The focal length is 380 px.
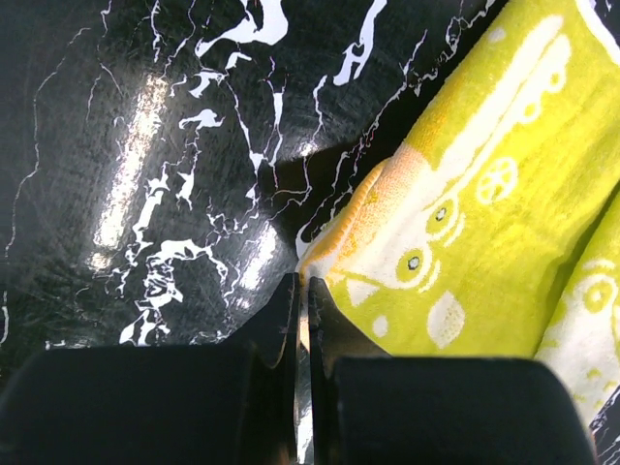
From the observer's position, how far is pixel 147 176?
208 millimetres

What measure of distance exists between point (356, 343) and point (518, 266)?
0.233 metres

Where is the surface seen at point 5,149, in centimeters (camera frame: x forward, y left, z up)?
(19.0, 15.6, 4.4)

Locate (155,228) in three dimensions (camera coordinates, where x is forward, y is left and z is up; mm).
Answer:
(219, 91, 5)

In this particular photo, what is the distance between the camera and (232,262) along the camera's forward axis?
0.774 feet

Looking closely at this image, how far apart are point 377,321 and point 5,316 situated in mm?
222

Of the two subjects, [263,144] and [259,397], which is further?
[263,144]

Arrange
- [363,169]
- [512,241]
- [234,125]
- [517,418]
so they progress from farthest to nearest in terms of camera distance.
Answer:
[512,241] > [363,169] > [234,125] > [517,418]

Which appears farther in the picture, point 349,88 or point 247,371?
point 349,88

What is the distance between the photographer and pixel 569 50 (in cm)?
20.6

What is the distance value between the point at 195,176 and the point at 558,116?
0.220m

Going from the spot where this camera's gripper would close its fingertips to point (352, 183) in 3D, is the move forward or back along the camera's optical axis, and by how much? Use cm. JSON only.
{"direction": "forward", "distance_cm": 8.2}

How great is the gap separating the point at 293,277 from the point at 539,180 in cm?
19.3

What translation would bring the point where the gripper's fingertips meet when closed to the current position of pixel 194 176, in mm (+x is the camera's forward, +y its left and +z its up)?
(63, 64, 53)

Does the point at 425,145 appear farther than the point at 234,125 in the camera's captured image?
No

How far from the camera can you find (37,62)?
0.588 feet

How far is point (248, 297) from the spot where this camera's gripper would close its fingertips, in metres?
0.108

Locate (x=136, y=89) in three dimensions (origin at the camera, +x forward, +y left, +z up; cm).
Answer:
(19.1, 8.9, 7.5)

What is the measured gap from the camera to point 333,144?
0.220 m

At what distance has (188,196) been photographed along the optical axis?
0.216 metres

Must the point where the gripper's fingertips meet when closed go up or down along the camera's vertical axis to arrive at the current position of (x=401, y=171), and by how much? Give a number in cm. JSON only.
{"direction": "up", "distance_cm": 5.1}

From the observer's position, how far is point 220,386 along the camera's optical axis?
32mm

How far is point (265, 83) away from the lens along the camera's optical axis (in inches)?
7.94

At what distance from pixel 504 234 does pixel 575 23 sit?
0.126m

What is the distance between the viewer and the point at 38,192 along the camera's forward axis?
200 mm

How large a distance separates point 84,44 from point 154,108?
0.134 feet

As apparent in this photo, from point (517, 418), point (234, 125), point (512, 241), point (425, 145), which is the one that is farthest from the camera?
point (512, 241)
